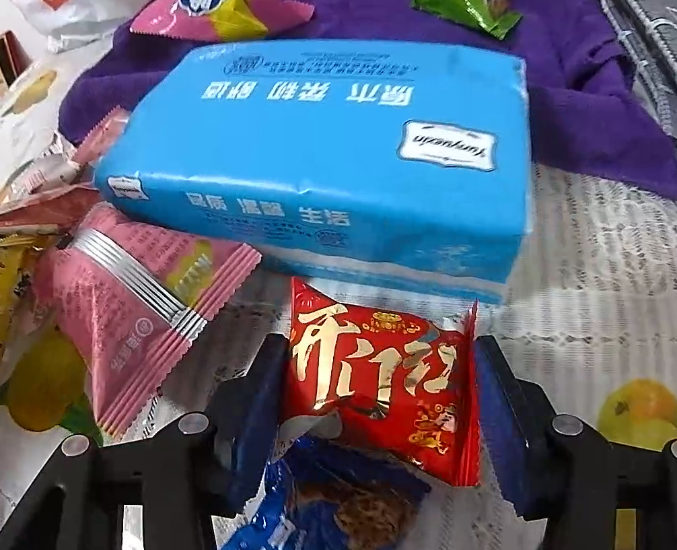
Q1. Work out whether the pink packet at (130,306) or the pink-yellow packet at (218,7) is the more distant one.
A1. The pink-yellow packet

Q2. Camera-to-blue packet at (319,542) range?
A2. 9.5 cm

Q3. How far does the blue tissue pack at (332,165) lie from the point of view of this shot?
A3. 11.4 cm

Q4. What's the distance to the purple towel at (575,64) from the camera position?
A4. 17.9 cm

Q5. How far back from the lens is the point at (643,337)?
A5. 12.5 cm

Q6. is the point at (461,205) closer than 4 cm to the camera
A6. Nope

